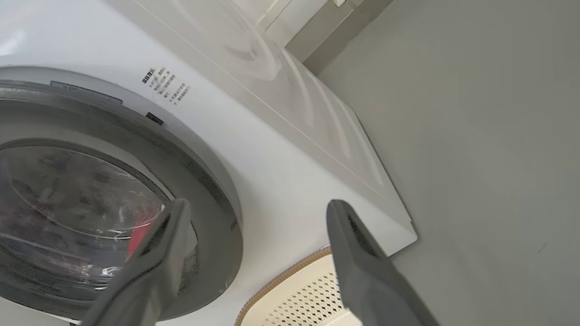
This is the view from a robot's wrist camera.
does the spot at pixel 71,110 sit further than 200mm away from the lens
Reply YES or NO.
YES.
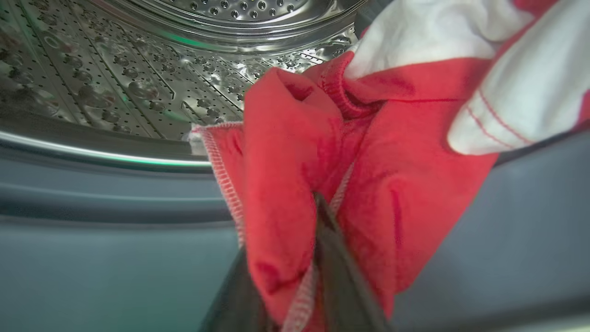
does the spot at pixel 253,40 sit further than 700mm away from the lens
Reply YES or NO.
NO.
